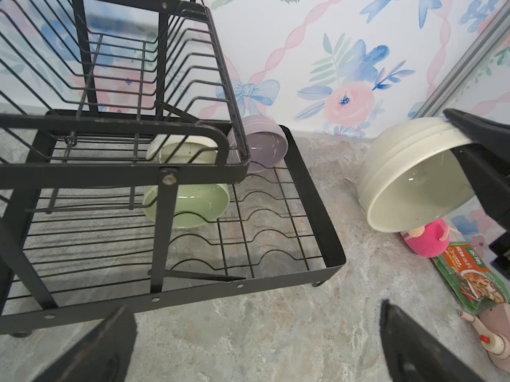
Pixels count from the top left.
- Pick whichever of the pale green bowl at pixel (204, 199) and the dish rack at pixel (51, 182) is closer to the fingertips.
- The dish rack.
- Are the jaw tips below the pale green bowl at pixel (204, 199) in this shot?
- Yes.
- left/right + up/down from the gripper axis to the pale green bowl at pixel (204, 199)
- 8.3 cm left, 12.6 cm down.
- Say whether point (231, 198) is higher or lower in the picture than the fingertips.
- Higher.
